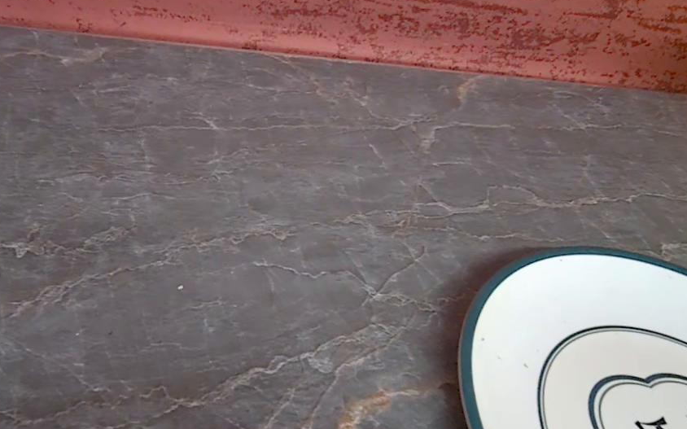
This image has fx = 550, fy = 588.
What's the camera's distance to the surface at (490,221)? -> 33 cm
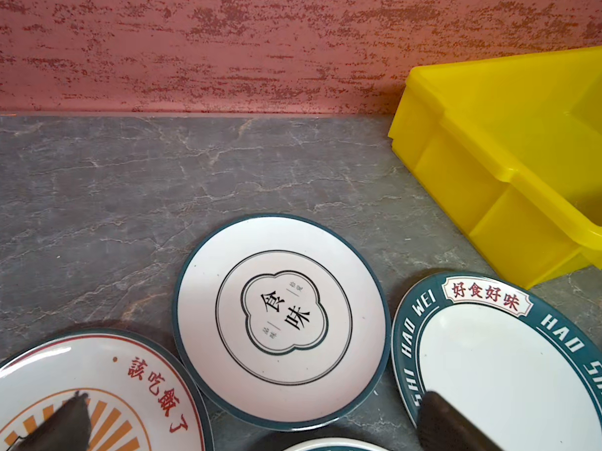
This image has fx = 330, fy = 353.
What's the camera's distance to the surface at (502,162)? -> 32 cm
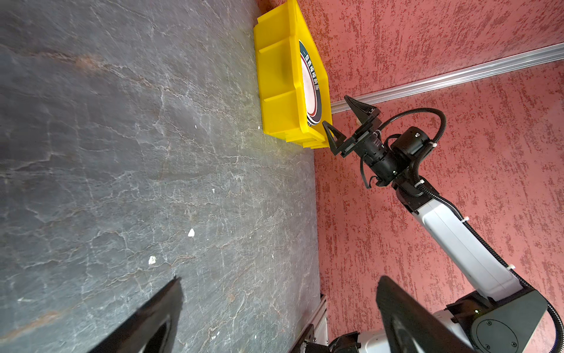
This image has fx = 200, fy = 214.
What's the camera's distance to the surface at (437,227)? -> 39 cm
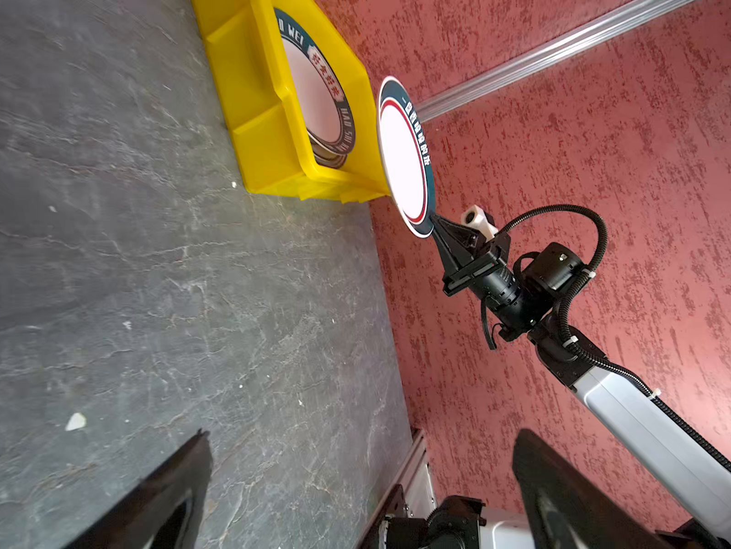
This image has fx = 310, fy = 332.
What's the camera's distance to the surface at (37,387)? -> 17 cm
